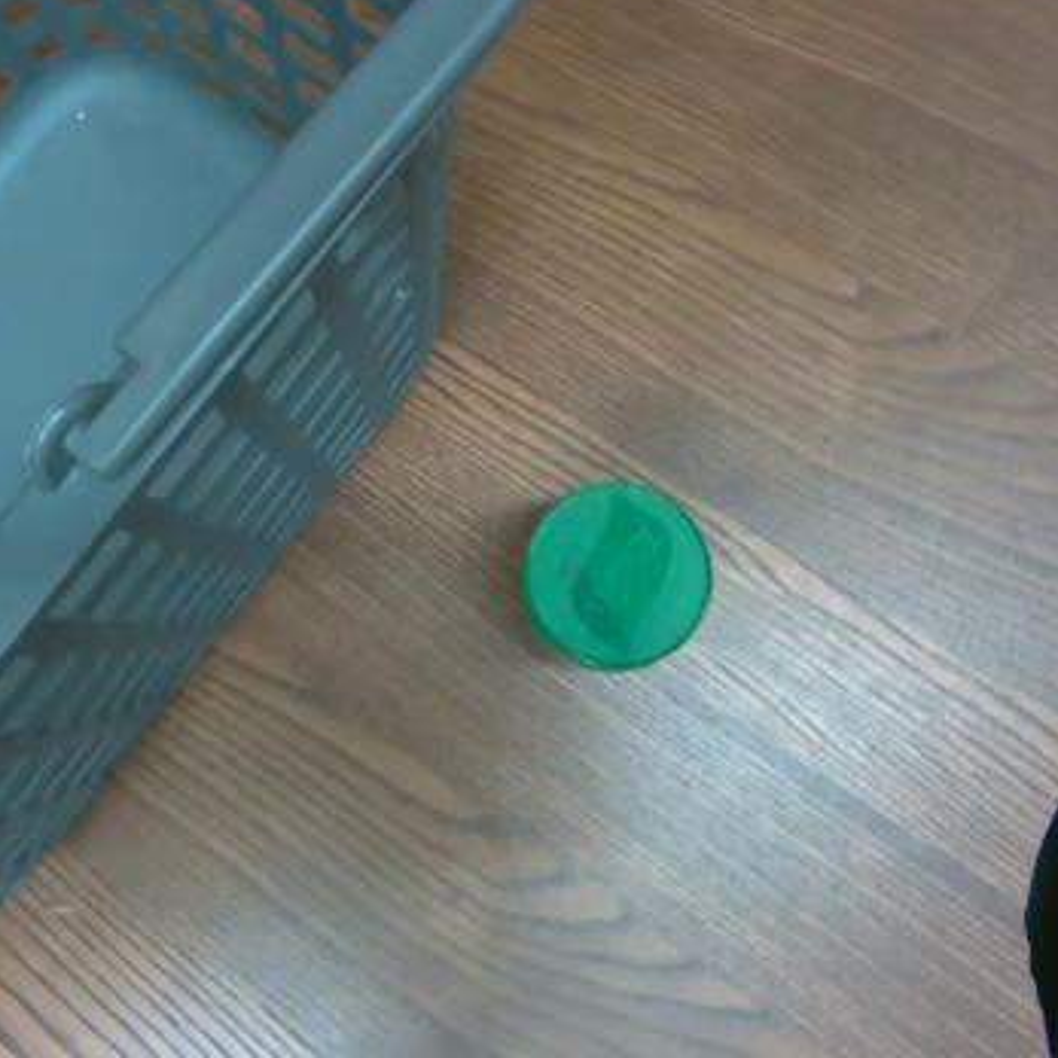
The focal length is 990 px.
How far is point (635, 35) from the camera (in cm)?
47.2
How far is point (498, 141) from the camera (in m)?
0.47
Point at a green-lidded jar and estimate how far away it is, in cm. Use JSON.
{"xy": [620, 553], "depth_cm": 35.0}
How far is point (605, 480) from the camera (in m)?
0.44
